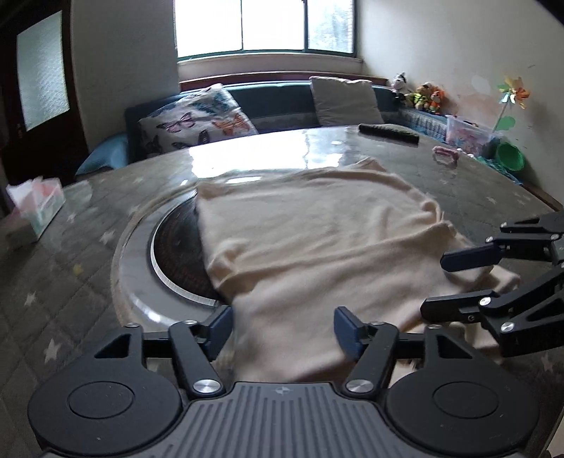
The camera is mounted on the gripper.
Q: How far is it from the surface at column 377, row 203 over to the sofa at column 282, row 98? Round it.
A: around 1.76 meters
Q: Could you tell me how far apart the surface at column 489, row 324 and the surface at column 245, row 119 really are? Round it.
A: around 1.68 meters
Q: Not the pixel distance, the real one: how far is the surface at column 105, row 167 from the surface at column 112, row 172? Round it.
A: around 0.69 meters
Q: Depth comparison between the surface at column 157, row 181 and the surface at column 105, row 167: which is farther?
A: the surface at column 105, row 167
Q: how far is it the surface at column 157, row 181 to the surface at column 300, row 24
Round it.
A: around 2.85 meters
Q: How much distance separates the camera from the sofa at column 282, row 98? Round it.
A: around 1.71 meters
